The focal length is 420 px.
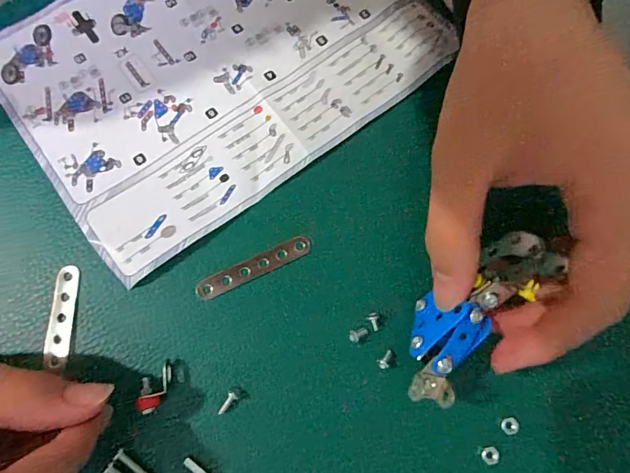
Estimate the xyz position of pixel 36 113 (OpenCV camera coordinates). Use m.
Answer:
(-0.151, -0.067, 0.231)

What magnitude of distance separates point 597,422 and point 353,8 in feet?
0.921

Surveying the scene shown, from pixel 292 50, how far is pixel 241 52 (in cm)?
3.0

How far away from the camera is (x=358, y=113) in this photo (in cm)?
23.2

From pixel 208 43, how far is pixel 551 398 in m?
0.301

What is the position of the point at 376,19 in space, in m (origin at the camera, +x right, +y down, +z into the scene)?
(0.036, -0.126, 0.247)

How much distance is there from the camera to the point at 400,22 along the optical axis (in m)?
0.245

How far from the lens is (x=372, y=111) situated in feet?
0.764

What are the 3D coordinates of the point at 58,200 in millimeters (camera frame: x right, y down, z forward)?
(-158, -22, 263)

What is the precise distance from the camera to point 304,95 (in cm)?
23.6

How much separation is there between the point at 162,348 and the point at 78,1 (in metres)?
0.205

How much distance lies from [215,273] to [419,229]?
10.9cm

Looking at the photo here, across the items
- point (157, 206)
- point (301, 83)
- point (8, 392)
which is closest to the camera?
point (8, 392)

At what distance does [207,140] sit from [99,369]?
0.409ft

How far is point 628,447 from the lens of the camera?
230 mm

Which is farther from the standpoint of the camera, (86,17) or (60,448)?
(86,17)

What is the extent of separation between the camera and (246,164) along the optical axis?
0.739 feet

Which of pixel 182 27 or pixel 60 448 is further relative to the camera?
pixel 182 27

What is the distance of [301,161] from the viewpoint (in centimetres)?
22.5

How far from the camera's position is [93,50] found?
0.242 meters

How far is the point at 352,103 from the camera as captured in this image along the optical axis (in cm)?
23.3

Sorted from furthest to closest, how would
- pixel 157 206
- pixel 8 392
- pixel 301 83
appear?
pixel 301 83
pixel 157 206
pixel 8 392

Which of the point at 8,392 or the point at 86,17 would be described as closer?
the point at 8,392
